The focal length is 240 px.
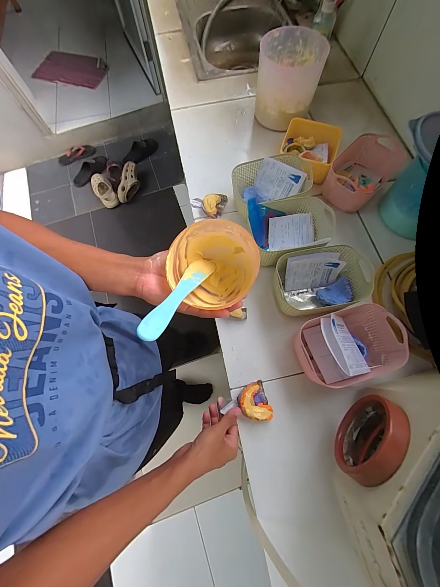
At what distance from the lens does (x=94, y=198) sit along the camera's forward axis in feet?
5.44

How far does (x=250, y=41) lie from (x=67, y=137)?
1537 millimetres

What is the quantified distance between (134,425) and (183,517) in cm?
149.1

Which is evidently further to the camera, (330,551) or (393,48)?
(393,48)

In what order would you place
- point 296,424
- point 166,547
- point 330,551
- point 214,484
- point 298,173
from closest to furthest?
point 330,551 < point 296,424 < point 298,173 < point 214,484 < point 166,547

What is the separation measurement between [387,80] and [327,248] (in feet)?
2.18

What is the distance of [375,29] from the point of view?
2.184 feet

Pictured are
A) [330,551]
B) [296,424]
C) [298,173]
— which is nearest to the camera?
[330,551]

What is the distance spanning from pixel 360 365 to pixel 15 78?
7.911 ft

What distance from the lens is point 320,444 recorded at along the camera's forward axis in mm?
448

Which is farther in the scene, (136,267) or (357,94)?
(357,94)

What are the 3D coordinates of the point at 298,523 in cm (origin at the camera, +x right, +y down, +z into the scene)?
(12.8, 37.4, 38.4)

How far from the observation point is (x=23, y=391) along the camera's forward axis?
211 millimetres

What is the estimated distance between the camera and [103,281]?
0.32 m

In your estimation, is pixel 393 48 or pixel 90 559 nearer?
pixel 90 559

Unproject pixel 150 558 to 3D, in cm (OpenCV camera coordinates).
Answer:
(-37.3, 141.1, 125.7)

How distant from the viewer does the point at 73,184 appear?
5.583 feet

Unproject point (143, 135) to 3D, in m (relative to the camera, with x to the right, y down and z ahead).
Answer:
(-0.586, -1.212, 1.817)

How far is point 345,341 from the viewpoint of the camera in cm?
41.2

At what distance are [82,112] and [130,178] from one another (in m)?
0.94

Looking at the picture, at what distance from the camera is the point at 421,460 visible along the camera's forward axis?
0.851 ft

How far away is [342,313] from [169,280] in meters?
0.35

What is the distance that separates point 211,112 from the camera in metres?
0.71
